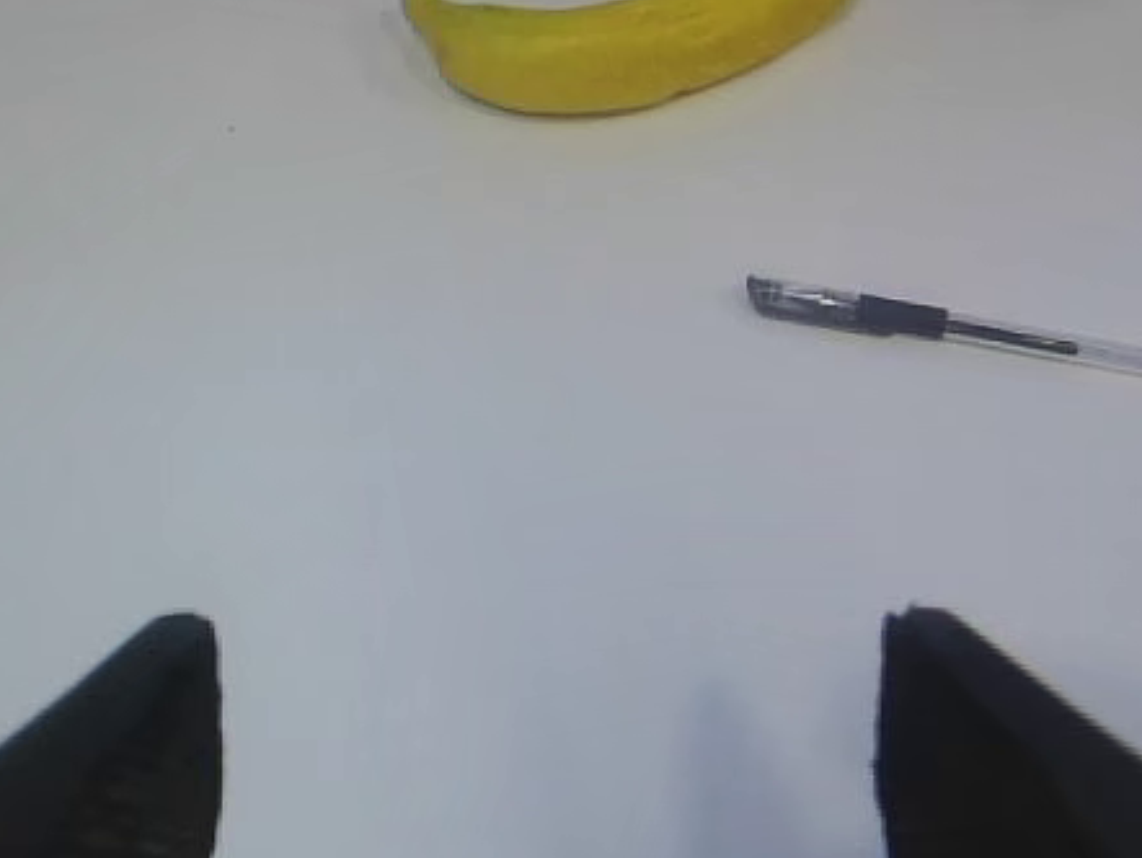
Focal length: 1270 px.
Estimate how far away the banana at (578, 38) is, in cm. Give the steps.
Actual size ≈ 16.7 cm
Edge pixels: (435, 54), (836, 11)
Size in pixels = √((836 − 435)² + (54 − 11)²) = 403 px
Depth = focal length × actual size ÷ size in pixels = 1270 × 16.7 ÷ 403 = 52.6 cm
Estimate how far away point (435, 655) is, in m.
0.366
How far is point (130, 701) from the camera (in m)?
0.098
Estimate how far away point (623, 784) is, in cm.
34.3
